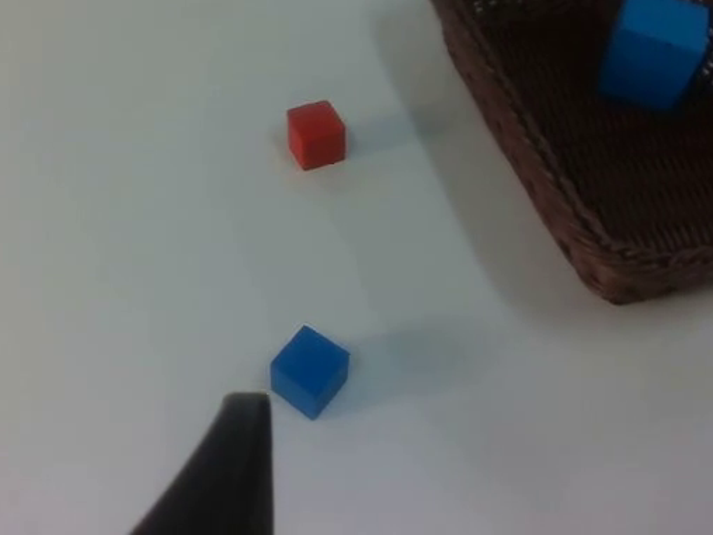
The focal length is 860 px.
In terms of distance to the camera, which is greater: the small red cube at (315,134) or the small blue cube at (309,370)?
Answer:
The small red cube
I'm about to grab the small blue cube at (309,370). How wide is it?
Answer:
~3.5cm
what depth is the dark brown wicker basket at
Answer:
~47.7cm
